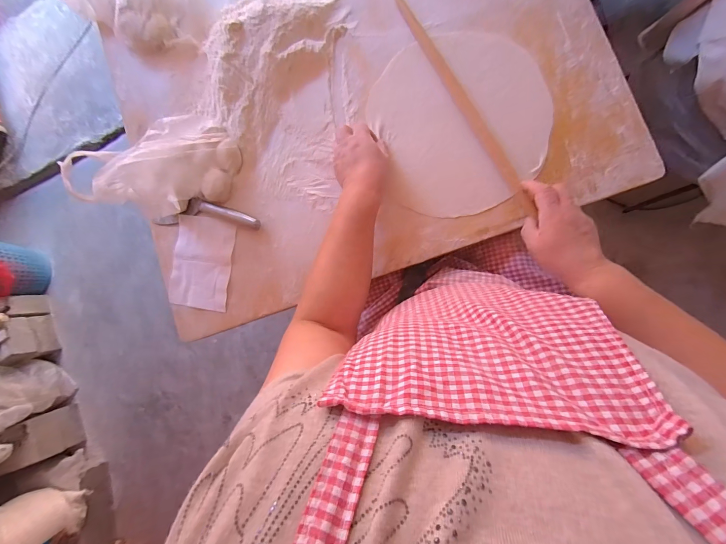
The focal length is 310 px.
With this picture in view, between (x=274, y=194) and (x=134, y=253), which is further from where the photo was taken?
(x=134, y=253)

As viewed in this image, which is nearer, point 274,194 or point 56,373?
point 274,194

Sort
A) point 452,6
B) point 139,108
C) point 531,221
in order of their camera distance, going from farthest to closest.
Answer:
point 139,108, point 452,6, point 531,221

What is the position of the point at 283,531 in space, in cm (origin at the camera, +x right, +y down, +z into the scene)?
(-3.8, 12.3, 14.6)

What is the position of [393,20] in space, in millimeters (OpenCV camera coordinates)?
(45, -369, 449)

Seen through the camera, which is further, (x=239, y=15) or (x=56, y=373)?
(x=56, y=373)

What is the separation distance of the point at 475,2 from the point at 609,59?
19.4 cm

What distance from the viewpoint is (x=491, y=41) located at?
428mm

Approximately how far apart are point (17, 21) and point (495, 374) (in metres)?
1.428

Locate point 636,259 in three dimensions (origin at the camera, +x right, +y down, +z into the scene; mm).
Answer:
(663, -31, 743)

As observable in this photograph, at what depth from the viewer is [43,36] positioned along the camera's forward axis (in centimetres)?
86.8

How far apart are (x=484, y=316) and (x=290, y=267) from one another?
0.309 metres

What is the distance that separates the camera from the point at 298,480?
162 mm

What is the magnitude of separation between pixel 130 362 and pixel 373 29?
1.200 m

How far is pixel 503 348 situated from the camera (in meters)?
0.232

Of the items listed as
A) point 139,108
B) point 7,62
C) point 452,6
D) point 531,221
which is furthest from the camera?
point 7,62

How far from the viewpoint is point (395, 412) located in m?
0.184

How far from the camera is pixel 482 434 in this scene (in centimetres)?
18.2

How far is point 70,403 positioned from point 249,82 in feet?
3.895

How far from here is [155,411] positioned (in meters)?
1.050

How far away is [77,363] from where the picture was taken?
1.071 metres

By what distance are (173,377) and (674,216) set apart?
1.497m

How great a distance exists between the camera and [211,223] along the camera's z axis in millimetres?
499
